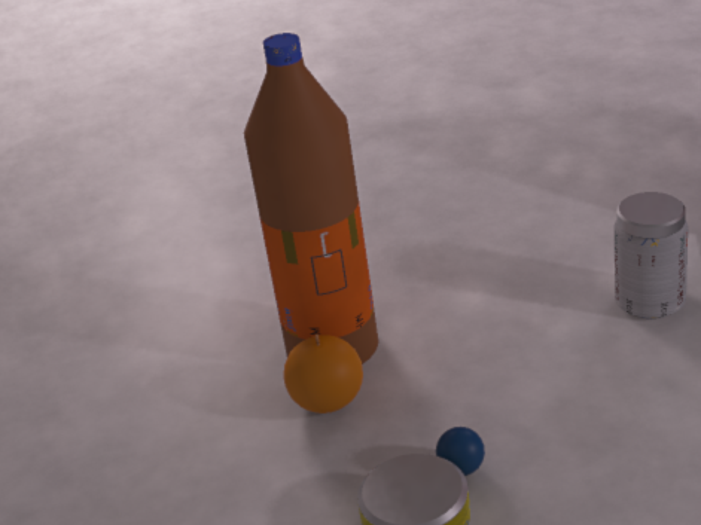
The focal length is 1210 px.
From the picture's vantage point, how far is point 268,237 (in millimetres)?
1056

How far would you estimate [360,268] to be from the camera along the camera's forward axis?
3.540 ft

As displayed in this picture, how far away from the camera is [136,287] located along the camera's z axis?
128.1 centimetres

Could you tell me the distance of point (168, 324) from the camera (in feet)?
3.99

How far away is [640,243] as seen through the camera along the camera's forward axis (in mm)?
1074

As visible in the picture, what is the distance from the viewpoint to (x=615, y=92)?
152.5 cm

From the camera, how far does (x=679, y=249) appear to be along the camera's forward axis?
1.08 m

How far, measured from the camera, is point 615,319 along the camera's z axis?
1128 mm
